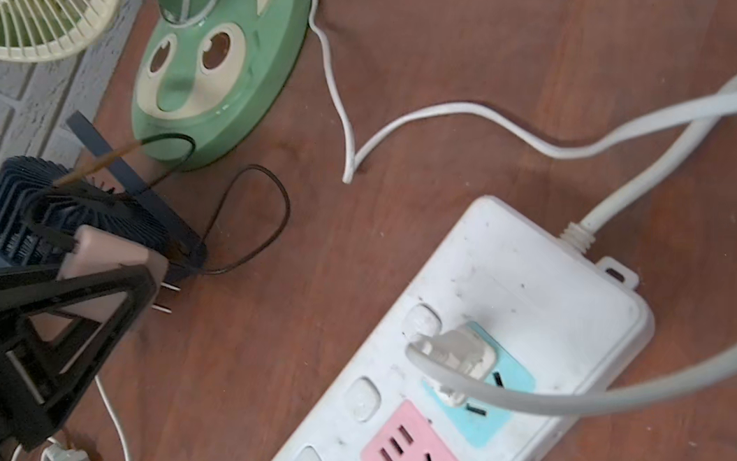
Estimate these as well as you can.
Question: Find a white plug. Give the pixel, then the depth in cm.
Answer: 455,353, 19 centimetres

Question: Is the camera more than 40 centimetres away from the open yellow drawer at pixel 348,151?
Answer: Not in view

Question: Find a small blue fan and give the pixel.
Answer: 31,219

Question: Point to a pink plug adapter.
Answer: 103,259

